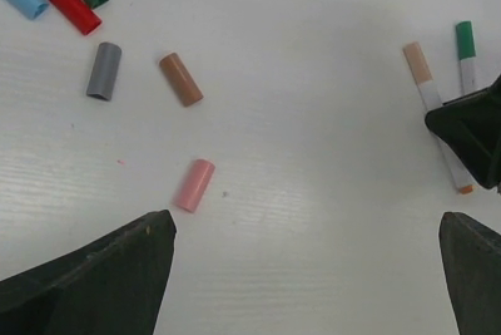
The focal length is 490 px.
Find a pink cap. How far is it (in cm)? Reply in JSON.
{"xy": [196, 183], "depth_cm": 28.4}
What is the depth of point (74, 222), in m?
0.257
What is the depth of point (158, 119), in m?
0.282
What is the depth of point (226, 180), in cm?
29.7
